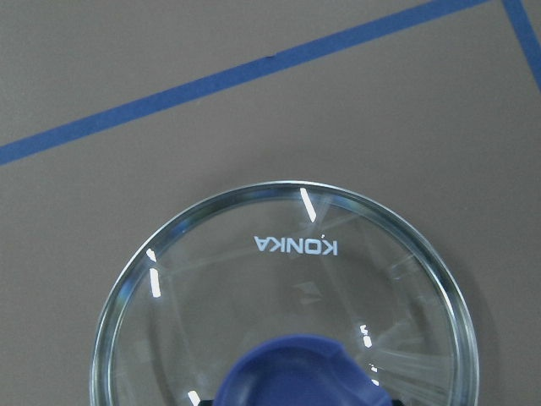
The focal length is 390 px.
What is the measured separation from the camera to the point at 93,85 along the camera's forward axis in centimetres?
21.5

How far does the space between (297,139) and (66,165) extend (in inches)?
4.97

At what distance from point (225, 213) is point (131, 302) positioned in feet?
0.220

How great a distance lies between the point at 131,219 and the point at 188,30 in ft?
0.353

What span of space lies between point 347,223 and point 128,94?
13.7 centimetres

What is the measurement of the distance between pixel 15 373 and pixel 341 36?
25.1 cm

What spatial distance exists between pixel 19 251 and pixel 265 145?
14.4 centimetres

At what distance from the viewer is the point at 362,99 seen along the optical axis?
21.1 cm

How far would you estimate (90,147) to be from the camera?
0.213 meters

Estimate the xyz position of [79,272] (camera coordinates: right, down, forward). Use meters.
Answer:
(-0.102, 0.036, 0.209)

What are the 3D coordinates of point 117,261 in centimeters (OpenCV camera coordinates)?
(-8.1, 3.0, 20.9)

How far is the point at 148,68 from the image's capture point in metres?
0.215

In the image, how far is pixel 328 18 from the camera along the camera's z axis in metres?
0.214

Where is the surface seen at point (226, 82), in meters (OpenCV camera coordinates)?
(-0.024, -0.066, 0.214)

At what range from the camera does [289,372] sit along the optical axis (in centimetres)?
15.4

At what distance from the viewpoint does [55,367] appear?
206 mm

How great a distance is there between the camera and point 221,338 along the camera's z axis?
202mm

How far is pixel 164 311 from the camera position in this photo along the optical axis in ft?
0.668
